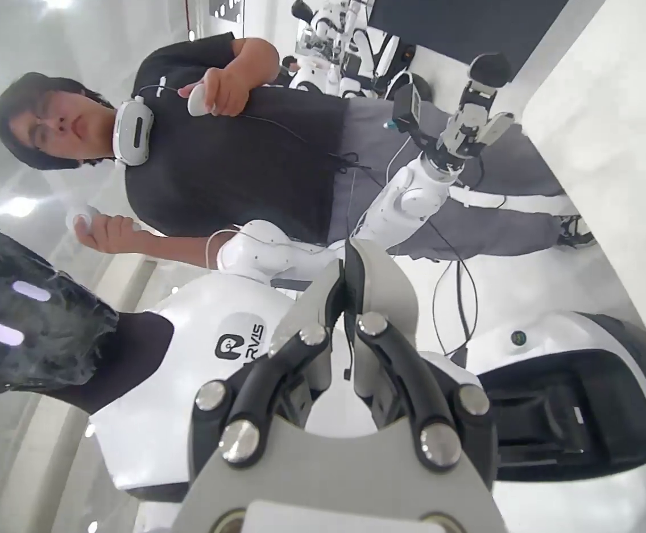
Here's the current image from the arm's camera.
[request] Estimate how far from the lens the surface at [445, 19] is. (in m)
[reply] Roughly 1.143 m from the viewpoint.
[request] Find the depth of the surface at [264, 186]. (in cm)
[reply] The depth is 69.0 cm.
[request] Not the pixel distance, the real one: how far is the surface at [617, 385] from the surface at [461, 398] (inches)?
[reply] Just about 31.0 in.
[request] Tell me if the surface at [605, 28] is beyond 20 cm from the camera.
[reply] Yep
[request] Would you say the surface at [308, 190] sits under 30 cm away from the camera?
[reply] Nope
